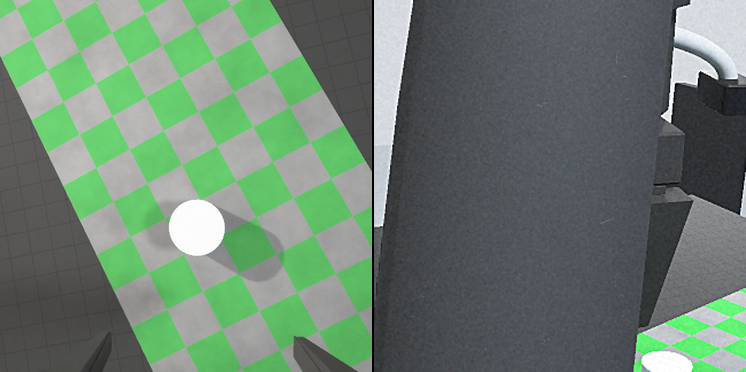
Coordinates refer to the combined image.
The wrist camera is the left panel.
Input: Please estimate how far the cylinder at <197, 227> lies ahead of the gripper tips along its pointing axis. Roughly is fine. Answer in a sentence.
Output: Along where the gripper points, the separation between its tips and the cylinder at <197, 227> is 70 mm.
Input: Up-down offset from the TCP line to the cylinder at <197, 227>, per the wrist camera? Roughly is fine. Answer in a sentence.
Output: The vertical component of the cylinder at <197, 227>'s offset from the gripper axis, in the wrist image, is 48 mm up.
